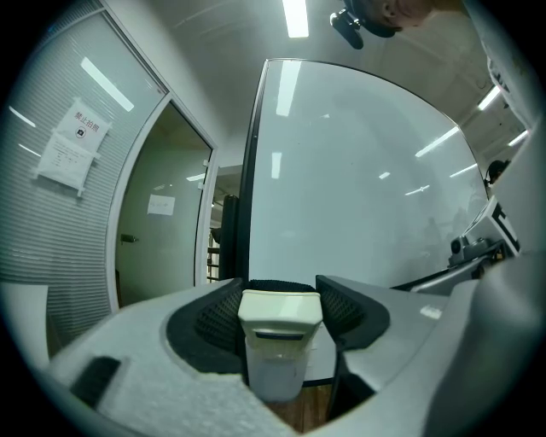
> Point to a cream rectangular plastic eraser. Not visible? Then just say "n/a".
(281, 318)
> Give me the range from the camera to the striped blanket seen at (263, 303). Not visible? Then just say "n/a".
n/a
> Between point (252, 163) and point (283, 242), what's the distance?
5.2 inches
